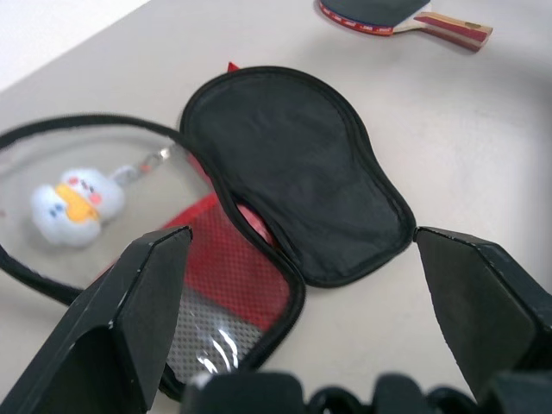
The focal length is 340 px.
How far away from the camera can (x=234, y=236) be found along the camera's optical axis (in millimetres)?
250

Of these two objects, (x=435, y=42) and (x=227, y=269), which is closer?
(x=227, y=269)

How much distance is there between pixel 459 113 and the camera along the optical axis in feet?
1.152

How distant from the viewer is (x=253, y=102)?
32.9 centimetres

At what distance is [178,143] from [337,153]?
0.140m

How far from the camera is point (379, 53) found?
39.9cm

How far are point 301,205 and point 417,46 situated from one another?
28.5 centimetres

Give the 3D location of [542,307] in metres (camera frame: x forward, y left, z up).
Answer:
(0.061, -0.048, -0.018)

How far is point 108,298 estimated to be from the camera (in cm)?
6.2

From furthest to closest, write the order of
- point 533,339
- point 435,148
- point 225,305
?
1. point 435,148
2. point 225,305
3. point 533,339

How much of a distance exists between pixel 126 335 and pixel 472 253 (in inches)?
2.90

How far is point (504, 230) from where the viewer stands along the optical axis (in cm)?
27.5

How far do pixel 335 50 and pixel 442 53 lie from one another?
133mm

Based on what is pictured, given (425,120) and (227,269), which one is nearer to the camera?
(227,269)

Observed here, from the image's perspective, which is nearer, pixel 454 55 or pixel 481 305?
pixel 481 305

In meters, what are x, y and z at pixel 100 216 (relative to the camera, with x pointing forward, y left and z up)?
(0.237, 0.123, -0.005)

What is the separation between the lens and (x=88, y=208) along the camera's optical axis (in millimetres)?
227

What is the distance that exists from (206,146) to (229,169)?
34mm

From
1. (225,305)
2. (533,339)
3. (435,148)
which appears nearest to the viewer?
(533,339)

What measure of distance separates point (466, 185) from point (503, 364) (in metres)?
0.270

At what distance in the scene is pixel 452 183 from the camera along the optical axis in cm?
30.0

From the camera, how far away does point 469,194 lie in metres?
0.295

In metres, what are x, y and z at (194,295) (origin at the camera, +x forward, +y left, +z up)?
(0.228, 0.055, -0.059)
